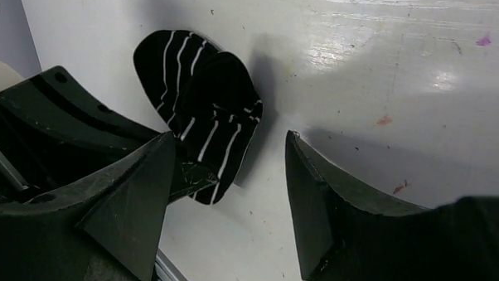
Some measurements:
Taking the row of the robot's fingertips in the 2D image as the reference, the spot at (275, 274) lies below it.
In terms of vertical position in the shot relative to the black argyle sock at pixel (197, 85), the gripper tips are further down.
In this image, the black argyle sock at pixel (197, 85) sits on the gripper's left.
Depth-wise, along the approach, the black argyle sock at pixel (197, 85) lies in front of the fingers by 3 centimetres.
